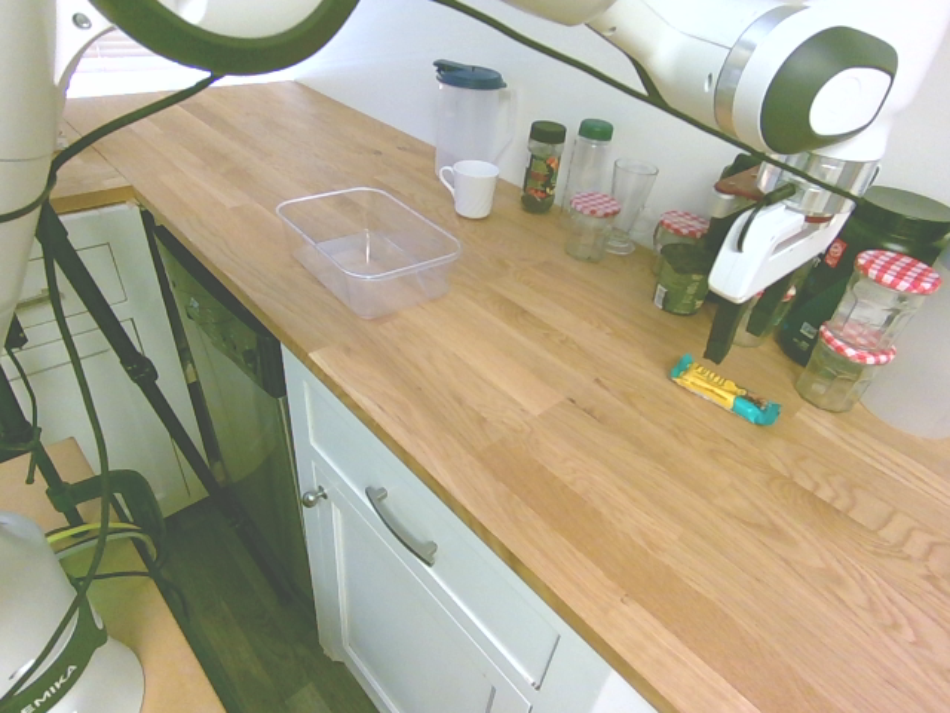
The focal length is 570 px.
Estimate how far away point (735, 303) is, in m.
0.548
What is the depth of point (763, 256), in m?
0.482
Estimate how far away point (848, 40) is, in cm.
37.7
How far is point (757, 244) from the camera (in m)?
0.478
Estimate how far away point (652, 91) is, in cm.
50.0
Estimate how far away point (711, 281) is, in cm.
51.5
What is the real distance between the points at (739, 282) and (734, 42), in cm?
18.7
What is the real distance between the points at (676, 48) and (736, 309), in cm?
23.9
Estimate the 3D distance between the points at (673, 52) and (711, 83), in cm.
4.9
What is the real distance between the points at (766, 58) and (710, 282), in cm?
18.6
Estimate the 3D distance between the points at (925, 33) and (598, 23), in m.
0.230
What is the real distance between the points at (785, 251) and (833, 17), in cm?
19.3
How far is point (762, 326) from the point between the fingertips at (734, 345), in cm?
4.3
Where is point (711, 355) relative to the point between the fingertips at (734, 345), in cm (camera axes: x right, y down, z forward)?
-3.7, 1.2, -3.0
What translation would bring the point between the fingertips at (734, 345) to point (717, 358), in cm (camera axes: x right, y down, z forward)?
-3.3, 1.5, -3.4
